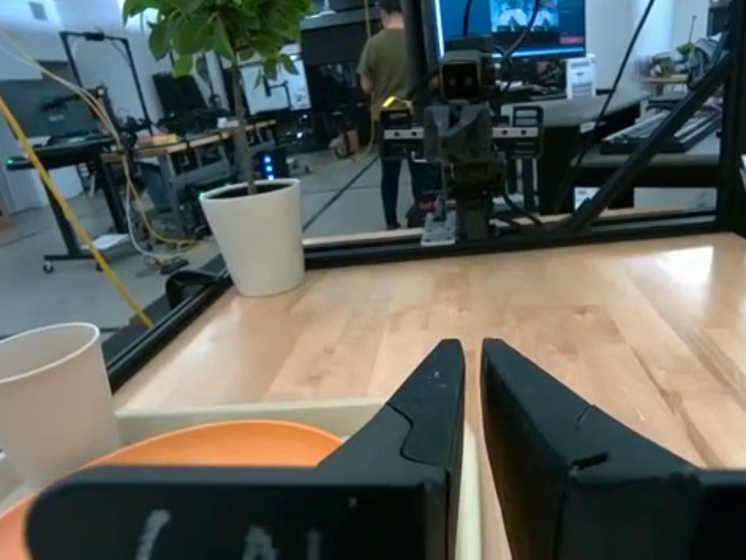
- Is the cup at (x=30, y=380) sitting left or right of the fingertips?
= left
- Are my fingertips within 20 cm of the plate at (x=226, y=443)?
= No.
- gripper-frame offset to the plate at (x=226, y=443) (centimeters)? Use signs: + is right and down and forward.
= (-15, 19, 21)
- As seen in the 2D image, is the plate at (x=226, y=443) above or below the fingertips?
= Below.
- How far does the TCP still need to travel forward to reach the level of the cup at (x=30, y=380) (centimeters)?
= 18
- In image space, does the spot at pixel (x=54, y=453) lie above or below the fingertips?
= Below.
